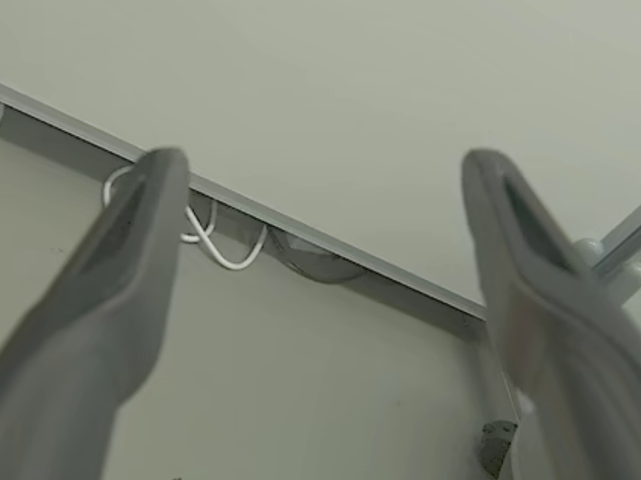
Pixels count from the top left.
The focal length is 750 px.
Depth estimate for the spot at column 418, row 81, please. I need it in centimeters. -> 74.3
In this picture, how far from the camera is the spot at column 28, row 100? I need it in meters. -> 0.757
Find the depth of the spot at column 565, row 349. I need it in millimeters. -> 70
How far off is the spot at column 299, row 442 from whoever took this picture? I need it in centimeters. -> 77.2
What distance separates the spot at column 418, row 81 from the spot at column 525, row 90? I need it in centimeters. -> 11.2
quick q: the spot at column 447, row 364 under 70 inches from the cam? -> yep
